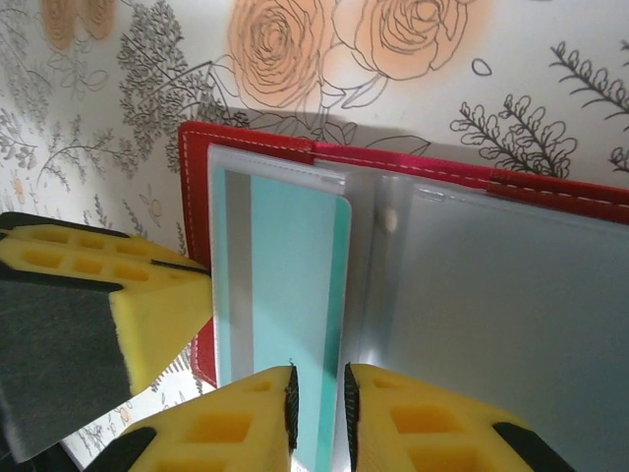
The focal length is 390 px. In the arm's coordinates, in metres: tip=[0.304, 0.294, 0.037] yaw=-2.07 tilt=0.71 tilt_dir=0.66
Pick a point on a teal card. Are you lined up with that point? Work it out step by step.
Teal card: at (296, 276)
Spot straight below the gripper: (339, 369)
Gap right in the picture ≈ -0.014 m
Gap up in the picture ≈ 0.023 m
Picture right, in the arm's axes = (cos(yaw), sin(yaw)) = (cos(-2.07), sin(-2.07)) = (-0.479, -0.878)
Picture up, in the arm's axes = (-sin(yaw), cos(yaw)) = (0.878, -0.479)
Move = gap right · picture right + gap up · picture up = -0.014 · (-0.479, -0.878) + 0.023 · (0.878, -0.479) = (0.027, 0.001) m
Goal = tip + move = (0.304, 0.294) + (0.027, 0.001) = (0.331, 0.295) m
Length of the move = √(0.027² + 0.001²) = 0.027 m
Lined up (within 0.02 m)? 0.027 ≥ 0.02, so no
